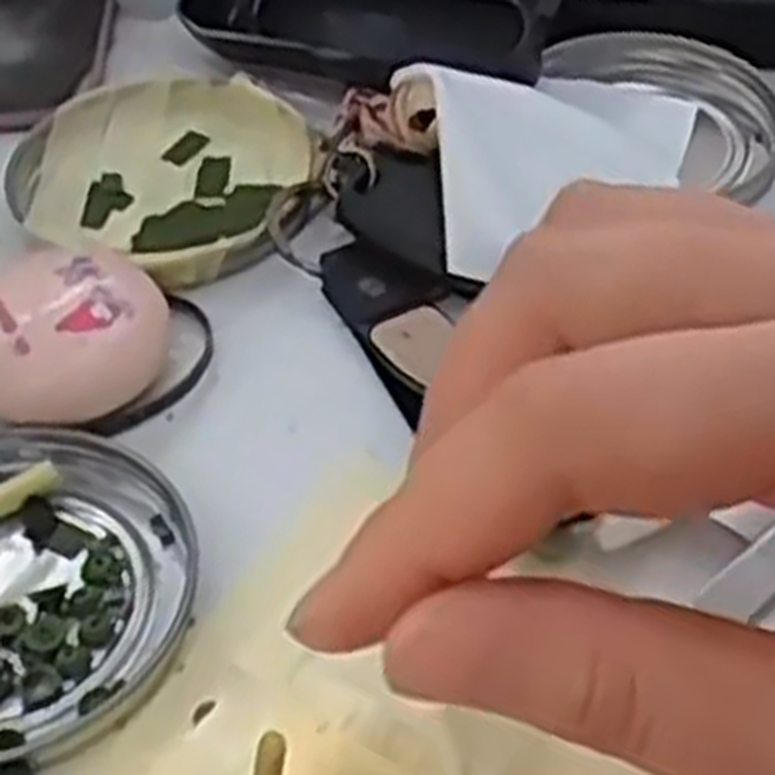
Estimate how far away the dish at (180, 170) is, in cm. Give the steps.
Edge pixels: (5, 168), (318, 166)
True size ≈ 8.4 cm
Size in the image = √((318 − 5)² + (168 − 166)²) = 313 px
Focal length ≈ 1380 px
Distance = focal length × true size ÷ size in the image = 1380 × 8.4 ÷ 313 = 37.0 cm
